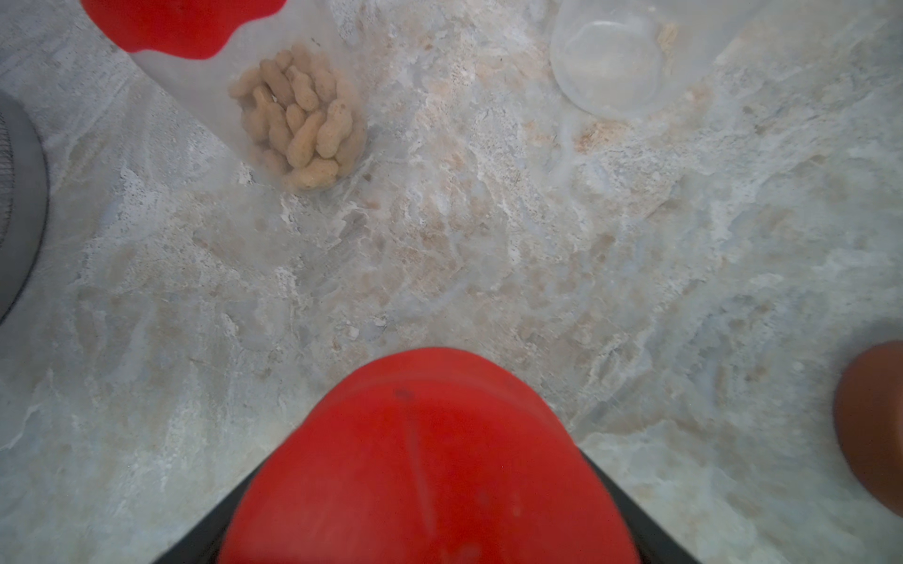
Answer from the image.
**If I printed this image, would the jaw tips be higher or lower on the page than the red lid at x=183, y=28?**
lower

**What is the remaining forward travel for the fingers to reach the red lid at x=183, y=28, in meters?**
0.047

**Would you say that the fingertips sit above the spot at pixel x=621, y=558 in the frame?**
yes

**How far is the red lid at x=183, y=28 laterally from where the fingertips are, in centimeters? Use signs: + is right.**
-7.1

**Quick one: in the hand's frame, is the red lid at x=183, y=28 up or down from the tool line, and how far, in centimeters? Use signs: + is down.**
-10.8

